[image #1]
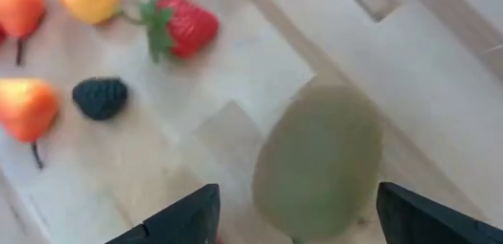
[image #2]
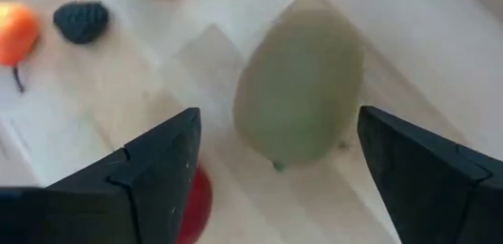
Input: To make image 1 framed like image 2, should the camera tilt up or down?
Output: down
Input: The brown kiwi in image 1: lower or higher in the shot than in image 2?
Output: lower
